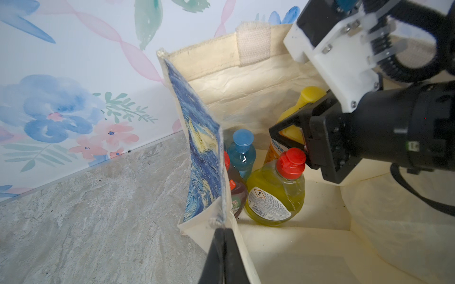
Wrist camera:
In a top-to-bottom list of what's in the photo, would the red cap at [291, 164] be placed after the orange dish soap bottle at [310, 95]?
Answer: yes
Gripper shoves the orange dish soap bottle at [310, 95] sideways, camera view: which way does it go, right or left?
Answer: right
